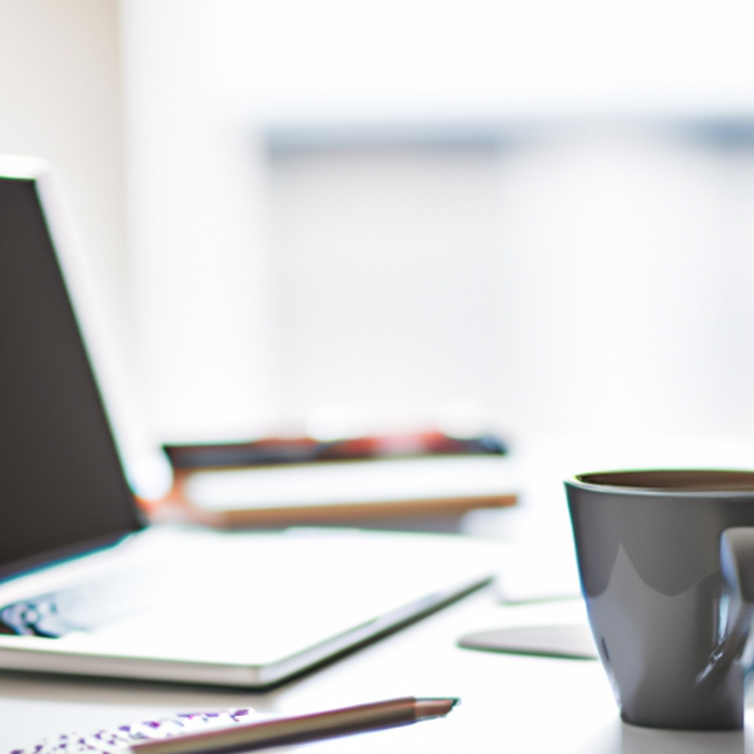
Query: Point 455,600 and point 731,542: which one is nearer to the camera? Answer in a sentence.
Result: That would be point 731,542.
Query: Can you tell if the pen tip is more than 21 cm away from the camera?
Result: Yes
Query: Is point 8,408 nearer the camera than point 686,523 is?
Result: No
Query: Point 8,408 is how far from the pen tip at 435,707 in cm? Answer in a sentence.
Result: I get 29 cm.
